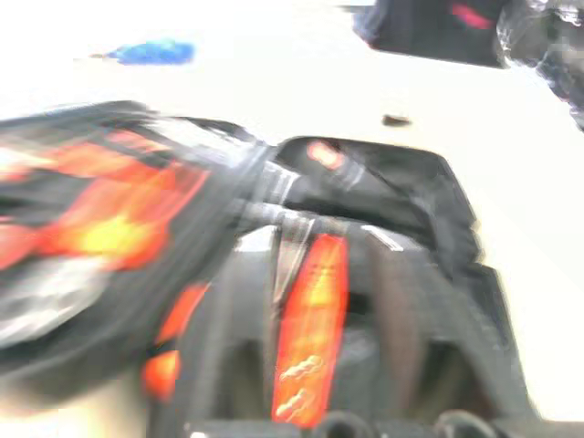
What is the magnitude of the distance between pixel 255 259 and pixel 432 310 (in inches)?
1.41

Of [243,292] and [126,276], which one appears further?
[126,276]

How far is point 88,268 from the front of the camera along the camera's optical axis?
160 mm

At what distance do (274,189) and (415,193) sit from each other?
0.097 m

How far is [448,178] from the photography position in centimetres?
26.2

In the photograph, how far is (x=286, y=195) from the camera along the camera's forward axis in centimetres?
23.2

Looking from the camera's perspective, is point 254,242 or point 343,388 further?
point 343,388

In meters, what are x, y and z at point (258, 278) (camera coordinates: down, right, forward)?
(0.011, -0.006, 0.070)

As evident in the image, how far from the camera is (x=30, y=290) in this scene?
0.489ft

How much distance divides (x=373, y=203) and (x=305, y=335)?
114mm

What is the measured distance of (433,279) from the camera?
73 millimetres

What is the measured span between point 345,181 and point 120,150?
155 mm

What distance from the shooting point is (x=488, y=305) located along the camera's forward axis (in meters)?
0.168

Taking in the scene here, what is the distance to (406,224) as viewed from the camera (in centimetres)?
22.2

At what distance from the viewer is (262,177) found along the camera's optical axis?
24.3 cm

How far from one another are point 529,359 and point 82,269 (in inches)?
8.43

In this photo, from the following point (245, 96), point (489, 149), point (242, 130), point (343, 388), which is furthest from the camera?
point (245, 96)

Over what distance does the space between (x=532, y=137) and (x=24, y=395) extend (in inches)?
19.56

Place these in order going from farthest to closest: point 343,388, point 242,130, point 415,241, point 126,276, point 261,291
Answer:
point 242,130 → point 415,241 → point 126,276 → point 343,388 → point 261,291

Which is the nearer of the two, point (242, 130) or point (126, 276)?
point (126, 276)

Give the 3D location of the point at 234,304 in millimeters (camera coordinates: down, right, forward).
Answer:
(15, -10, 64)

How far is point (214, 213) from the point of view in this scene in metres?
0.205

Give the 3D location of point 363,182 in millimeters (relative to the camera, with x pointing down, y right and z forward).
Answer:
(-27, 50, 251)
